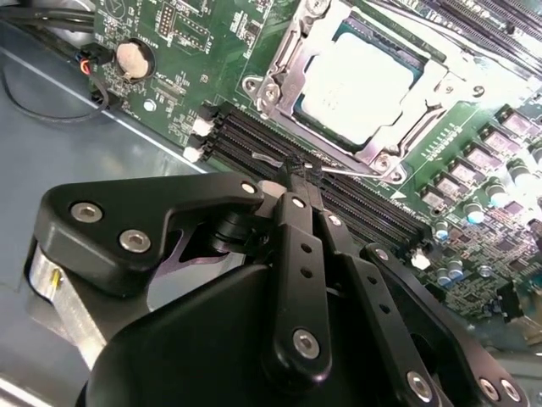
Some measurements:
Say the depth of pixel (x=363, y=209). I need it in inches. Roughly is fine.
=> 8 inches.
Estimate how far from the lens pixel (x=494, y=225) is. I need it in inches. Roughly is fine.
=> 7 inches.
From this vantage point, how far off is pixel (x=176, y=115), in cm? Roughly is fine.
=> 21 centimeters.
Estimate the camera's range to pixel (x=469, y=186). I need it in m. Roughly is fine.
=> 0.18 meters.
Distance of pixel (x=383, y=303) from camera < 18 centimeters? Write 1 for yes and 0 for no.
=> 1
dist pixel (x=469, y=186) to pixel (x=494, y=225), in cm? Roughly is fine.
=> 3 centimeters.
